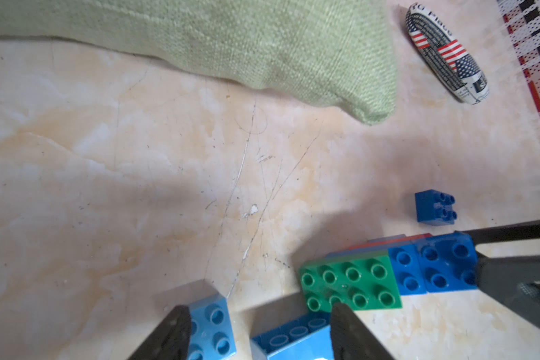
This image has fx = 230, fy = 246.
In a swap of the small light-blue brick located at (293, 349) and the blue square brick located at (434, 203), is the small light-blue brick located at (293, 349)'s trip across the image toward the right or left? right
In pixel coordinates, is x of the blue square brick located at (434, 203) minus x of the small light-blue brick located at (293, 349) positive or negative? positive
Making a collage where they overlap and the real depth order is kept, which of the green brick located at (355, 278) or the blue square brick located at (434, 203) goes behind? the blue square brick
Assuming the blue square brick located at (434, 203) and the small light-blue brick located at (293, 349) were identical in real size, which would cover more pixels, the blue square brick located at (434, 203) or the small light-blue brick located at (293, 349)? the small light-blue brick
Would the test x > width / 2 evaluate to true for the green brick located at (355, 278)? yes
